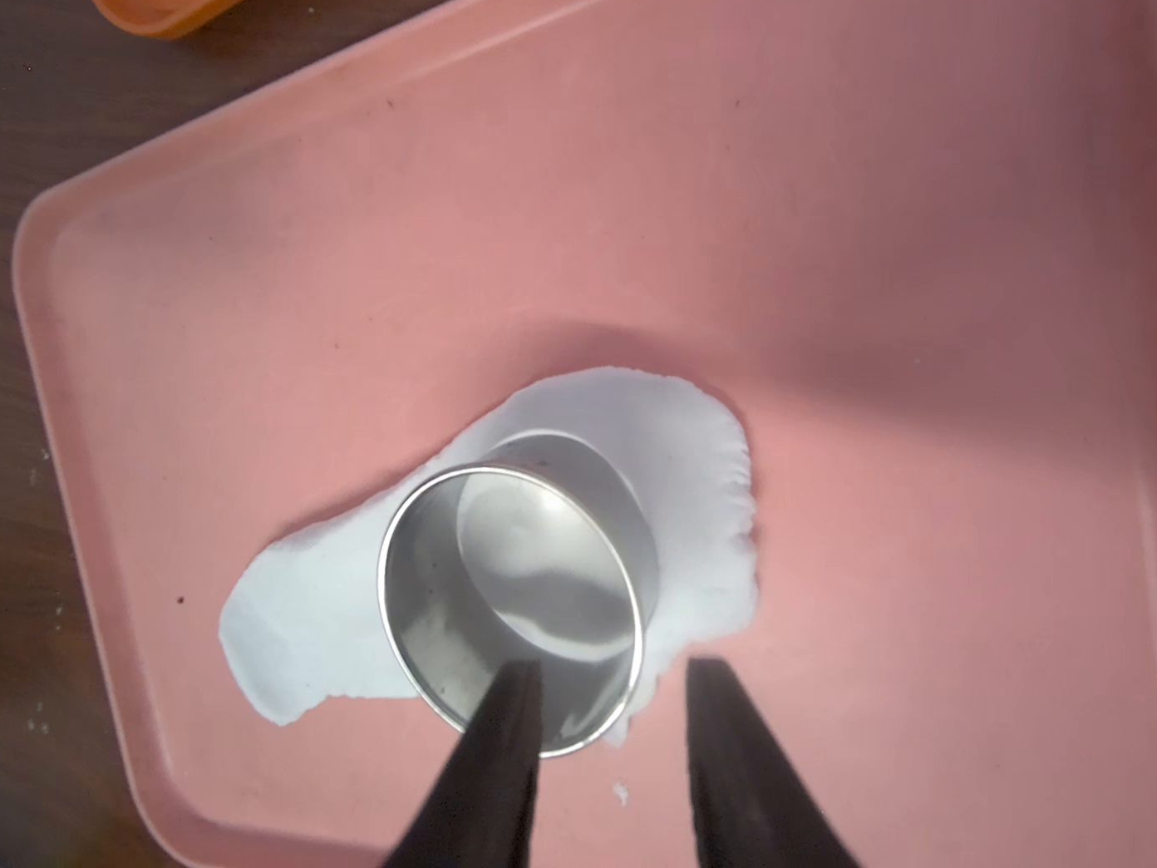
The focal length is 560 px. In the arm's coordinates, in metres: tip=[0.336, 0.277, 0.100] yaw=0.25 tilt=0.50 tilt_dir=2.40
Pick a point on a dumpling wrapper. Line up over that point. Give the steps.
Dumpling wrapper: pixel (698, 495)
Where the gripper would land: (650, 535)
Offset right in the picture ≈ 0.015 m
Offset up in the picture ≈ 0.013 m
Picture right, in the arm's axes = (cos(yaw), sin(yaw)) = (cos(0.25), sin(0.25)) = (0.969, 0.247)
Picture up, in the arm's axes = (-sin(yaw), cos(yaw)) = (-0.247, 0.969)
Move = offset right × picture right + offset up × picture up = 0.015 × (0.969, 0.247) + 0.013 × (-0.247, 0.969) = (0.011, 0.016) m
Goal = tip + move = (0.336, 0.277) + (0.011, 0.016) = (0.347, 0.293) m
Length of the move = √(0.011² + 0.016²) = 0.019 m
Lined up already (within 0.02 m)? 0.019 < 0.02, so yes
